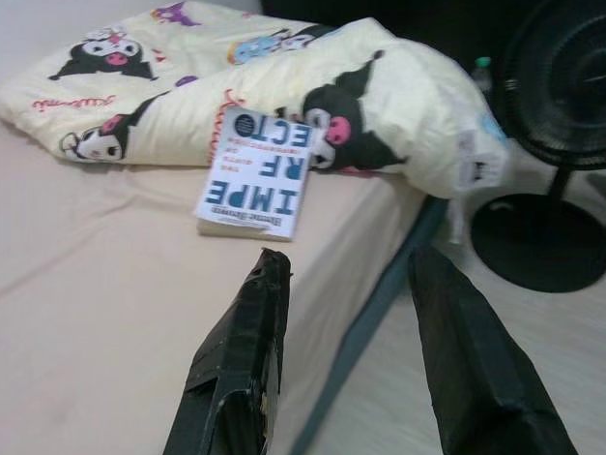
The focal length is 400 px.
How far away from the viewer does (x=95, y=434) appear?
1.348 feet

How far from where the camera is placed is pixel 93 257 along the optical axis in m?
0.58

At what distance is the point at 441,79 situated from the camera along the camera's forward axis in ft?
2.35

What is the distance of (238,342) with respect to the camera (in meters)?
0.07

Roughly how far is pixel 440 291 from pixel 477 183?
59.7 cm

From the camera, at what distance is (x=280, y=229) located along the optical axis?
56.2 centimetres

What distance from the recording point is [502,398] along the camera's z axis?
2.37 inches

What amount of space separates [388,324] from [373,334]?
41 millimetres

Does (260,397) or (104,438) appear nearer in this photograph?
(260,397)

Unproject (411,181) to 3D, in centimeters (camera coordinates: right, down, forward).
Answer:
(16.9, -7.1, 61.4)

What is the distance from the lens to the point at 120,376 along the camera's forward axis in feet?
1.48

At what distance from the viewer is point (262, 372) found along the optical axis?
6.8cm

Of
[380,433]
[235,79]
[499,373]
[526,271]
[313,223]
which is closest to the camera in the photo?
[499,373]

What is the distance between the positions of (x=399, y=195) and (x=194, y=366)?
609mm

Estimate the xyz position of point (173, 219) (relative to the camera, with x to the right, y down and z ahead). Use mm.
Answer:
(-199, -13, 614)

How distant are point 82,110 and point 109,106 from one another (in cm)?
5.1

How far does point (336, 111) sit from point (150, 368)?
0.42 metres

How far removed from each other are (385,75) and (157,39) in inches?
25.67

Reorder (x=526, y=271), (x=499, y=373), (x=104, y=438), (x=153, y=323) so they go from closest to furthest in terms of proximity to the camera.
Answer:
(x=499, y=373) → (x=104, y=438) → (x=153, y=323) → (x=526, y=271)

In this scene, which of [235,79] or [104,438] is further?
[235,79]

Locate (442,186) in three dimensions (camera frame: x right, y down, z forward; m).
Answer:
(0.216, -0.064, 0.610)

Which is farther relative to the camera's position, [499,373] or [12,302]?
[12,302]

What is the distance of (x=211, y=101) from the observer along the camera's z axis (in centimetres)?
65.1
